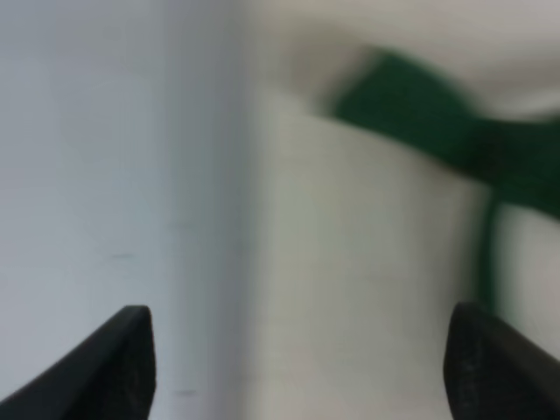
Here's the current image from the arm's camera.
As far as I can tell, the long dark green strap handle near [429, 114] is 241 mm from the camera.
The depth of the spot at pixel [287, 294] is 260 mm.
The camera is separated from the spot at pixel [356, 178] by 248 mm.
